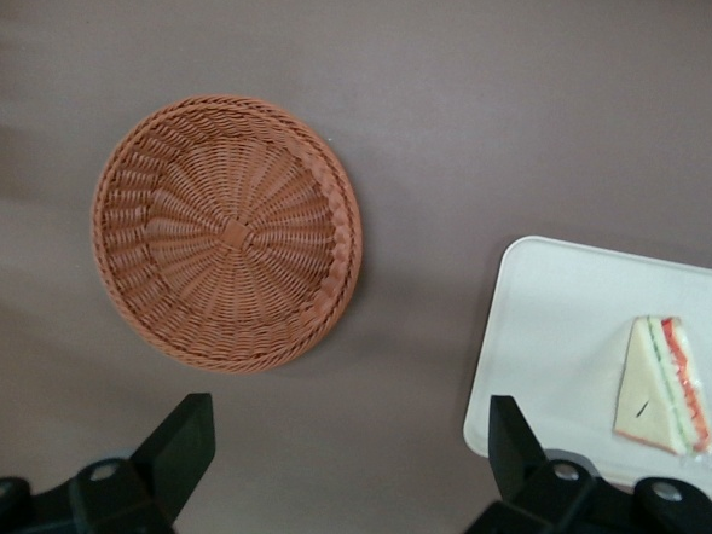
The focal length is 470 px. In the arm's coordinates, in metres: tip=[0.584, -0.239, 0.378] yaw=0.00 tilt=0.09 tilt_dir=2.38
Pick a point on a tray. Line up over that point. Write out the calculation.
Tray: pixel (556, 329)
Spot straight below the gripper: (400, 263)
Gap right in the picture ≈ 0.177 m
Gap up in the picture ≈ -0.075 m
Picture right, in the arm's axes = (cos(yaw), sin(yaw)) = (cos(0.00), sin(0.00)) = (1.000, 0.000)
Picture up, in the arm's axes = (-sin(yaw), cos(yaw)) = (0.000, 1.000)
Move = gap right × picture right + gap up × picture up = 0.177 × (1.000, 0.000) + (-0.075) × (0.000, 1.000) = (0.177, -0.075) m
Target = tip + move = (0.584, -0.239) + (0.177, -0.075) = (0.761, -0.314) m
Length of the move = √(0.177² + (-0.075)²) = 0.192 m
Already lined up (within 0.02 m)? 0.192 ≥ 0.02, so no
